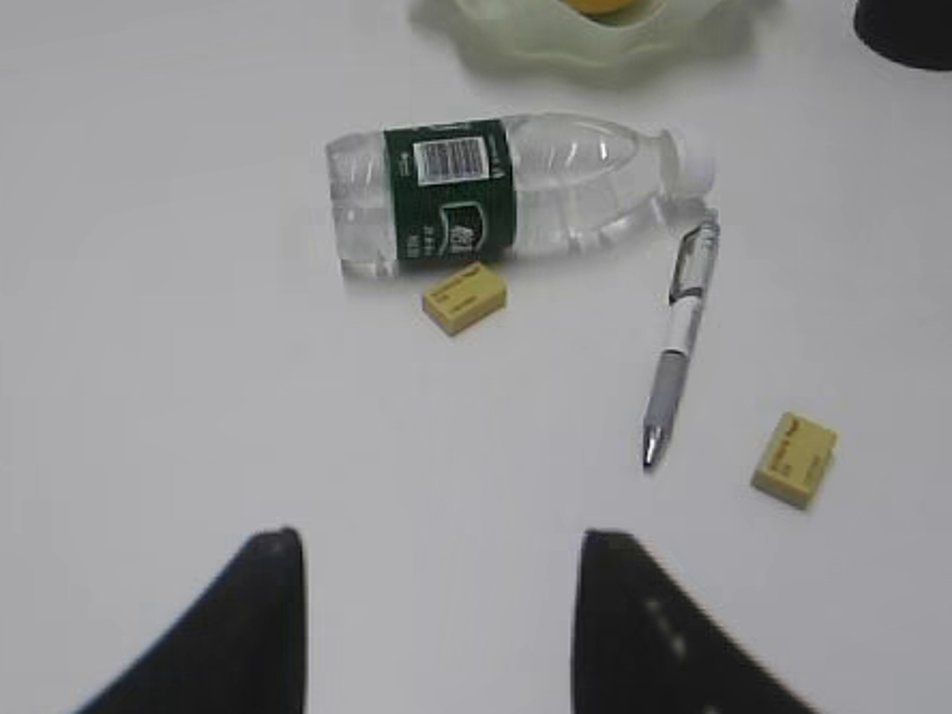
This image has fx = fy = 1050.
(1) If a robot mixed up left and right and fetched what it thought was the left one of the eraser near <472, 292> and the pen near <697, 254> in this image, which would it bring, the eraser near <472, 292> or the pen near <697, 254>?
Solution: the pen
(2) If a laser pointer's dot moved from the pen near <697, 254> to the bottle near <515, 185> on a screen displaying this picture, would it travel left or right?
Solution: left
